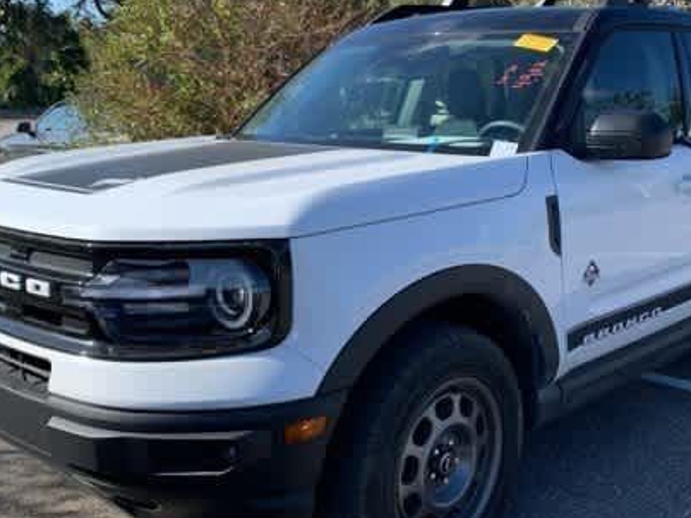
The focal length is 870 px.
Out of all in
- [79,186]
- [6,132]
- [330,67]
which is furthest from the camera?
[6,132]

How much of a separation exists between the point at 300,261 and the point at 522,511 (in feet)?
5.41

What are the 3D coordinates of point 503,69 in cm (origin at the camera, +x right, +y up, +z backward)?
(62, 74, -339)

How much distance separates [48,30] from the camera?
35.9m

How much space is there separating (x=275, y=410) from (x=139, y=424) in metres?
0.34

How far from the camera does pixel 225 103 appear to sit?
7.58 meters

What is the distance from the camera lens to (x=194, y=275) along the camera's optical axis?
7.47ft

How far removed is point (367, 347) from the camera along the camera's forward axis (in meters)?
2.44

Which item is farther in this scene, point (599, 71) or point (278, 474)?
point (599, 71)

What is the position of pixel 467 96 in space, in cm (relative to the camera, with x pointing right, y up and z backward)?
(48, 63, -341)

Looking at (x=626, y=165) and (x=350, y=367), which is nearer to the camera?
(x=350, y=367)

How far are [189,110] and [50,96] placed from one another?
31105 mm

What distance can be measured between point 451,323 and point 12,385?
1.33 meters

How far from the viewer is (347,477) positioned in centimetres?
249

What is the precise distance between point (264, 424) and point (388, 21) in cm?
260

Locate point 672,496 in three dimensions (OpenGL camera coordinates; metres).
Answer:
(1.31, -0.95, -3.44)

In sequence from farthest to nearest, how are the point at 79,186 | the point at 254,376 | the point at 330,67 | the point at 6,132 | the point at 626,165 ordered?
the point at 6,132, the point at 330,67, the point at 626,165, the point at 79,186, the point at 254,376

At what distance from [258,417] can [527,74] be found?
5.89 feet

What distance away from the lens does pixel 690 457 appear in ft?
12.4

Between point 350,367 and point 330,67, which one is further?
point 330,67

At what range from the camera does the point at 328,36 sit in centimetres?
812

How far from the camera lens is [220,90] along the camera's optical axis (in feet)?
24.8

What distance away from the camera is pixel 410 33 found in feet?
12.8
